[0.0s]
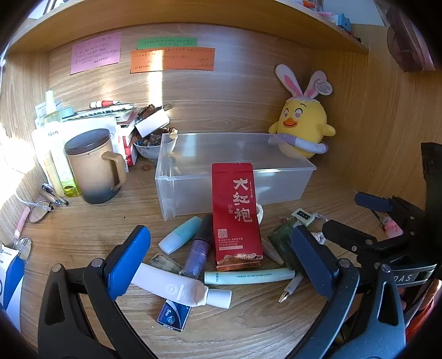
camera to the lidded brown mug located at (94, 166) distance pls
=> The camera is separated from the lidded brown mug located at (94, 166) by 21.4 centimetres.
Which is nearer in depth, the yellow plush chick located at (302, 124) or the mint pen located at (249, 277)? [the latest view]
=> Of the yellow plush chick located at (302, 124) and the mint pen located at (249, 277), the one in front from the camera's view is the mint pen.
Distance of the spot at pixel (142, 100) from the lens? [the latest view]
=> By my estimate, the spot at pixel (142, 100) is 36.1 centimetres from the camera.
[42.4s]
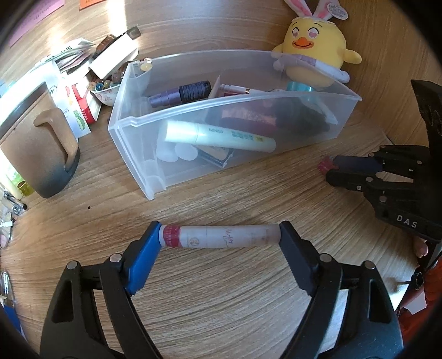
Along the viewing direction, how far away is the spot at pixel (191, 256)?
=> From where the picture was taken, the spot at pixel (191, 256) is about 11.2 centimetres away.
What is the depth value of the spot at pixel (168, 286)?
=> The spot at pixel (168, 286) sits 9.8 centimetres from the camera.
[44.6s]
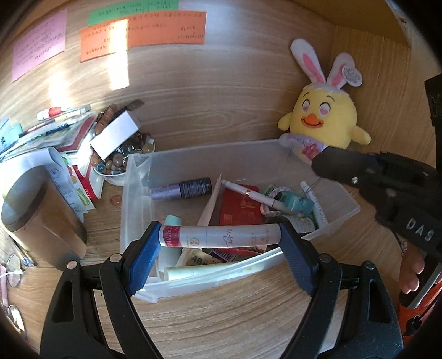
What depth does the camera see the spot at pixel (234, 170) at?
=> The spot at pixel (234, 170) sits 26.6 centimetres from the camera.
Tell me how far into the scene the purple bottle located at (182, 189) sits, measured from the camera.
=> From the viewpoint of this photo, the purple bottle located at (182, 189) is 22.8 centimetres away.
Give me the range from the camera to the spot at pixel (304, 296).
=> The distance between the lens and the spot at pixel (304, 296) is 14.9 centimetres.
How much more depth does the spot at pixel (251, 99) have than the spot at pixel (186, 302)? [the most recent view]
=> The depth of the spot at pixel (251, 99) exceeds that of the spot at pixel (186, 302) by 17.8 centimetres.
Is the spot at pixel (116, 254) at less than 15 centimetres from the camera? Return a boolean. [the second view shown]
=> true
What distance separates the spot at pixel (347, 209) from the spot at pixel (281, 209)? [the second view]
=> The Euclidean distance from the spot at pixel (347, 209) to the spot at pixel (281, 209) measures 7.7 centimetres.
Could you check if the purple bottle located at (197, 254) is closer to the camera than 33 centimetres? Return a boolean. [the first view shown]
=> true
